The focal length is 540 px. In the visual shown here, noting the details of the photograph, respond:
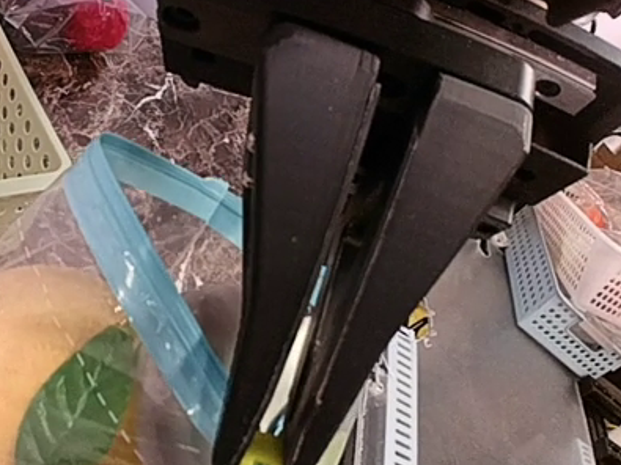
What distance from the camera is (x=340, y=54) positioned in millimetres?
85

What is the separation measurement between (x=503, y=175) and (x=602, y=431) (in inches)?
31.24

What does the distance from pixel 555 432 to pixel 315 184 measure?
66.2 cm

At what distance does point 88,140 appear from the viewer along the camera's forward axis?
0.416 m

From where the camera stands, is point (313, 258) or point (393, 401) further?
point (393, 401)

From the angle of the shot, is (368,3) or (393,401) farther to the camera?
(393,401)

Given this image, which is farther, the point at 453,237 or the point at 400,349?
the point at 400,349

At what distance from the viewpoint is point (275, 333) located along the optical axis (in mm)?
88

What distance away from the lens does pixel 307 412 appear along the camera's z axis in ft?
0.301

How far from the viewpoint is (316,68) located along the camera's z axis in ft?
0.279

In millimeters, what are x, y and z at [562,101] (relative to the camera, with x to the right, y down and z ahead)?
(53, -27, 103)

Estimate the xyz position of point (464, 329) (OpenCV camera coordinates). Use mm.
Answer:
(182, 112, 613)

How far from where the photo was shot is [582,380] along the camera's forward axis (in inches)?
29.36

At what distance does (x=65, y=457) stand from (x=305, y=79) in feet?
0.286

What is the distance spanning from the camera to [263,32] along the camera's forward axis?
92mm

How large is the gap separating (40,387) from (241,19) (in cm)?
8.2

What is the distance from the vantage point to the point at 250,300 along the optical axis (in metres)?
0.088
